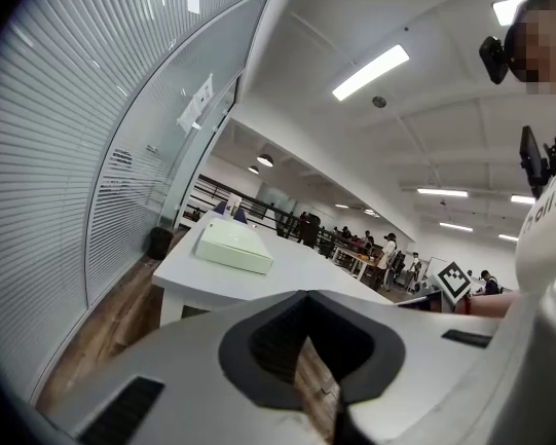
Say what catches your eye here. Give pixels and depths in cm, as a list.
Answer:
- box [233,248]: 49.4 cm

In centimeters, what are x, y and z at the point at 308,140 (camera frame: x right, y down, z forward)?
(58.7, -164.3, 281.2)

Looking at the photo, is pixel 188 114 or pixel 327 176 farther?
pixel 327 176

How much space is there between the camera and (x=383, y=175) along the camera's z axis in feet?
11.34

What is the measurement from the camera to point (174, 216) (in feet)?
7.52

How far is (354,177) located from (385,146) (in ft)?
3.35

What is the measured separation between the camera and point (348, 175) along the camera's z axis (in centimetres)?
323.3

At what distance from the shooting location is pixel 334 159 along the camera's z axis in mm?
3054

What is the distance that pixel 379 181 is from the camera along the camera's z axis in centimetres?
348.1

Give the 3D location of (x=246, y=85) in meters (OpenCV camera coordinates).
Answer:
(-0.534, -2.013, 1.842)

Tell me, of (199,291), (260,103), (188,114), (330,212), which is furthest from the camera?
(330,212)

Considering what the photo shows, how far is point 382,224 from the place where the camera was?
15.058 feet

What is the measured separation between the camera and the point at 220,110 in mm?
1850

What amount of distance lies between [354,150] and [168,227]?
3964 mm

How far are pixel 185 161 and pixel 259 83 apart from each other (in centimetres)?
202.7

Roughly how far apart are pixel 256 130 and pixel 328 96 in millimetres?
1459

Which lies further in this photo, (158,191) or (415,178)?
(415,178)

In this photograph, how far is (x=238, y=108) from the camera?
232.1 centimetres
